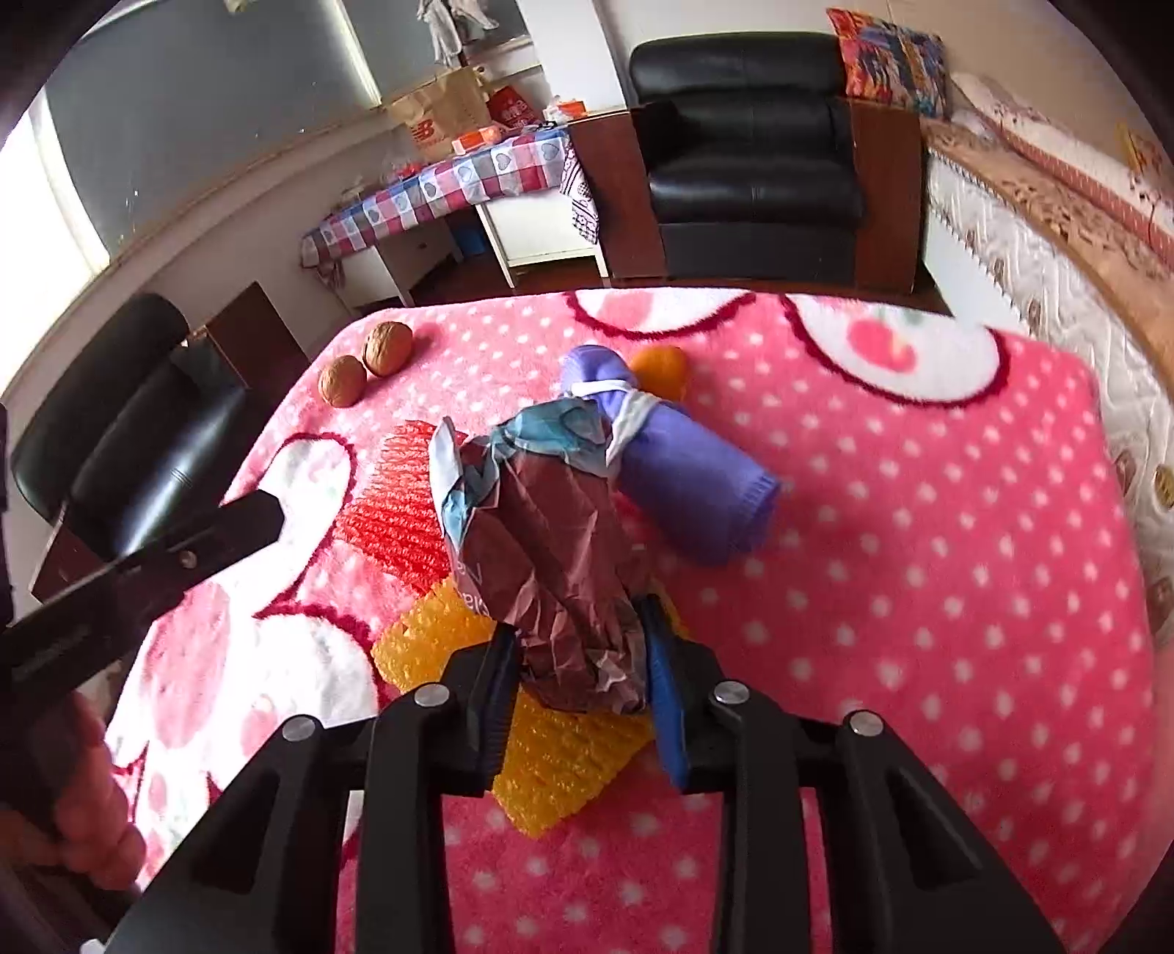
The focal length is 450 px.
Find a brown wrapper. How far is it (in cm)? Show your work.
Position in the image: (548, 561)
Opposite edges: (501, 620), (637, 551)
Size in the image = √((637 − 501)² + (620 − 551)²) = 153 px
Physical size ≈ 3.5 cm
Distance from the camera = focal length × physical size ÷ size in the image = 450 × 3.5 ÷ 153 = 10.3 cm
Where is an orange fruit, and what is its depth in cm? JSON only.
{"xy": [658, 365], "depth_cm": 18.2}
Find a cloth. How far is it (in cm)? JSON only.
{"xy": [943, 574], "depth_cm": 11.0}
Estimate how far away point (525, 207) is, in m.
1.184
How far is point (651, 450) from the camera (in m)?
0.137
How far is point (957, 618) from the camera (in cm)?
10.0
